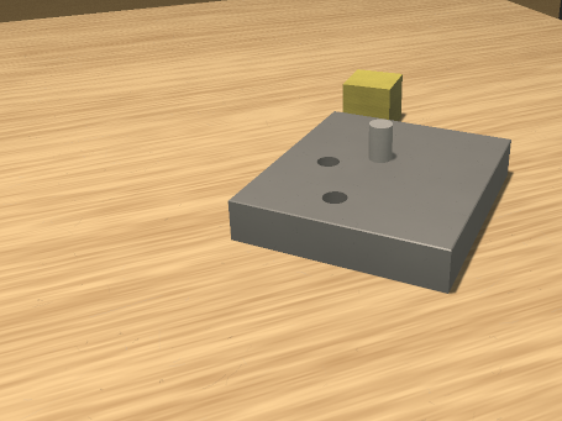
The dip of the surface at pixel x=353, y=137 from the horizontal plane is 0°.
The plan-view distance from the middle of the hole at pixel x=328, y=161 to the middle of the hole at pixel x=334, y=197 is 4 centimeters.
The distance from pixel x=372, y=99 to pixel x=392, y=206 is 13 centimeters.
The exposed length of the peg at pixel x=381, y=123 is 2 centimeters.
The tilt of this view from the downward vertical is 60°.
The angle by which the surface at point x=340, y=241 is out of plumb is 0°.
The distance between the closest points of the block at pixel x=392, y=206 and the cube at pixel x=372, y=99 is 2 centimeters.
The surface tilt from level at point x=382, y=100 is 90°.
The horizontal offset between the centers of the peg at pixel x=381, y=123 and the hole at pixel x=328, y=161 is 3 centimeters.
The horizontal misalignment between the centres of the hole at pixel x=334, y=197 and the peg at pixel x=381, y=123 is 5 centimeters.
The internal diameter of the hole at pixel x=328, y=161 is 1 centimeter.
